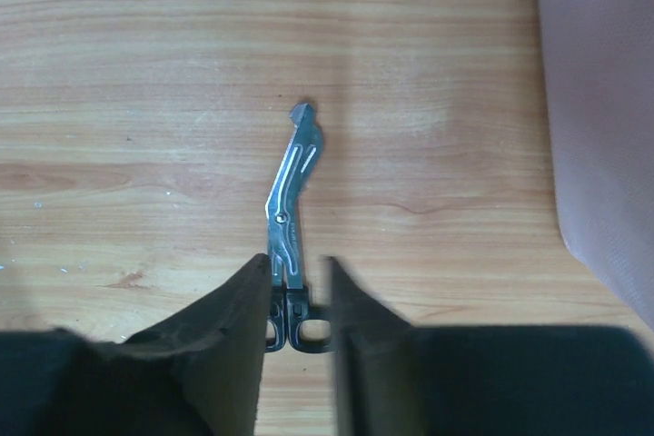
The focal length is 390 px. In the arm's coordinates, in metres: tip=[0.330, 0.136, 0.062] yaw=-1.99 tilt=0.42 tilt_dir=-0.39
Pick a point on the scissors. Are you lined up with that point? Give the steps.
Scissors: pixel (292, 311)
Where the gripper would land: (302, 209)
Error right in the picture ~ -0.007 m
Error up in the picture ~ -0.059 m
Picture right, in the arm's axes = (cos(yaw), sin(yaw)) = (cos(-1.99), sin(-1.99)) = (-0.407, -0.913)
Picture up, in the arm's axes = (-sin(yaw), cos(yaw)) = (0.913, -0.407)
Move = error right * picture right + error up * picture up = -0.007 * (-0.407, -0.913) + (-0.059) * (0.913, -0.407) = (-0.051, 0.030) m
Goal = tip + move = (0.330, 0.136) + (-0.051, 0.030) = (0.279, 0.166) m
Length of the move = sqrt((-0.051)**2 + 0.030**2) = 0.059 m
Lined up (within 0.02 m)? 0.059 >= 0.02, so no
